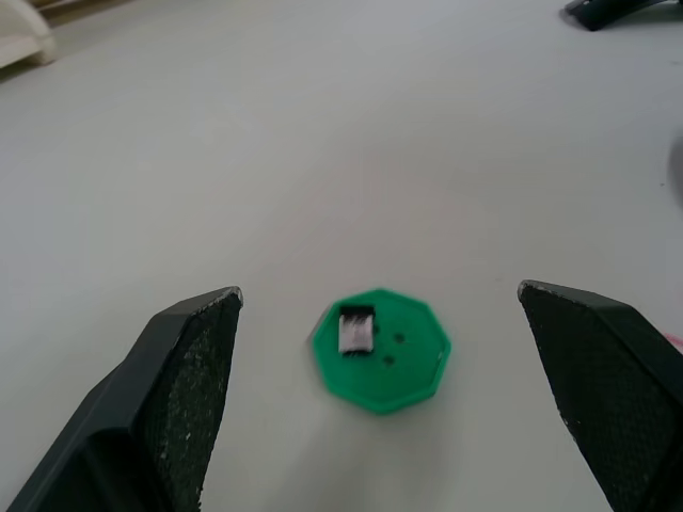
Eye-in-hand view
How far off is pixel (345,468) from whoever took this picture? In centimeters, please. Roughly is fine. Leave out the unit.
12
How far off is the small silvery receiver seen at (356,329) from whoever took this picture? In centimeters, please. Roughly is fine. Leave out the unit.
15
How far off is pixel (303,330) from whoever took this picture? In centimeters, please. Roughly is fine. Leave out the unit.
15
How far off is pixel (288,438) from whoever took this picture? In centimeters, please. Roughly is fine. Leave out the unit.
13
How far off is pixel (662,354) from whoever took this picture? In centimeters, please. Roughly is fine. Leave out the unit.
6
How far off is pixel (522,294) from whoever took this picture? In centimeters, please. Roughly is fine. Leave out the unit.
10
